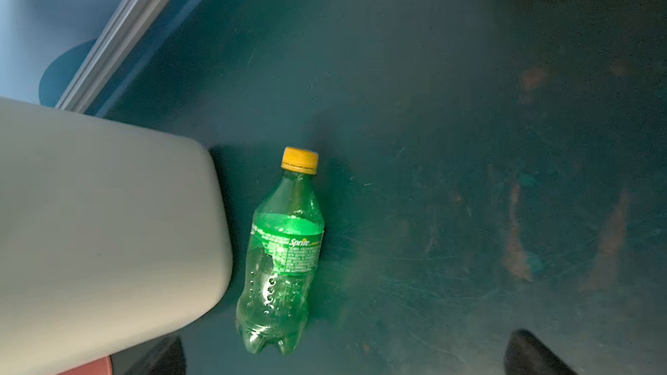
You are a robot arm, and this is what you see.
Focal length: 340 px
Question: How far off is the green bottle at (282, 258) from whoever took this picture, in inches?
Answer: Close to 10.5 inches.

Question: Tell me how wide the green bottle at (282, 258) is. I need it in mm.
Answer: Something like 59 millimeters.

